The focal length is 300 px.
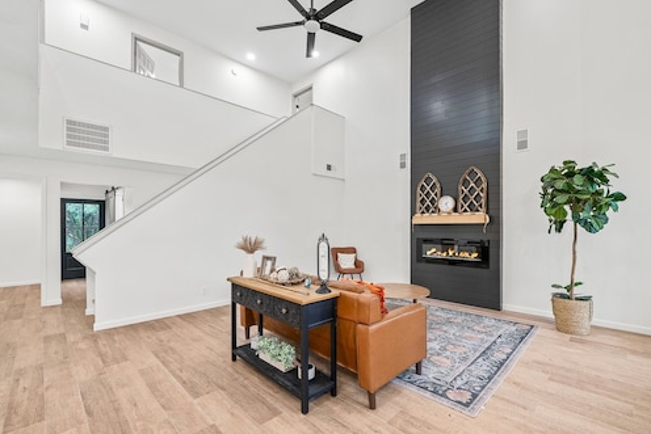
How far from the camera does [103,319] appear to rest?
407 cm

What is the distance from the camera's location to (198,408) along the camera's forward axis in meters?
2.22

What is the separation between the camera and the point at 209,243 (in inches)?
196

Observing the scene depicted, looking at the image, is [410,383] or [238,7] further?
[238,7]

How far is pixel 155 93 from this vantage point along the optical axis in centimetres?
589

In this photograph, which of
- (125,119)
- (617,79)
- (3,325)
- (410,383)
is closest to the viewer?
(410,383)

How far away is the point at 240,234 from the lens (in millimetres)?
5337

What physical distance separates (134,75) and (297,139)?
9.81 feet

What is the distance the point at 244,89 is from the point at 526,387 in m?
8.34

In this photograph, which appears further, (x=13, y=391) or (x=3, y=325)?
(x=3, y=325)

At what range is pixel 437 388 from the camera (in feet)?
7.50

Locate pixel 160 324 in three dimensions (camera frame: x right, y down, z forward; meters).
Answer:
(-2.17, 1.45, 4.20)

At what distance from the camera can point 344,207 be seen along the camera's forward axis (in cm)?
708

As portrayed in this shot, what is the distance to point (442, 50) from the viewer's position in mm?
5128

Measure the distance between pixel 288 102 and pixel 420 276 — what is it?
6.35m

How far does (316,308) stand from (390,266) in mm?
4111

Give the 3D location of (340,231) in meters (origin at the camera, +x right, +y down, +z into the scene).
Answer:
(0.41, 0.35, 7.06)

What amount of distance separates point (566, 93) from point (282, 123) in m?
4.62

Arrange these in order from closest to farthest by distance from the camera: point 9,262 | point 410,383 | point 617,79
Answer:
point 410,383 < point 617,79 < point 9,262

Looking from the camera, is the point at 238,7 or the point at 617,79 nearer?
the point at 617,79

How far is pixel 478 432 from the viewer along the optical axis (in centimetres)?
178

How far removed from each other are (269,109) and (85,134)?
441 centimetres

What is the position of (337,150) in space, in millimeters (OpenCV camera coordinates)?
(337, -1538, 6939)
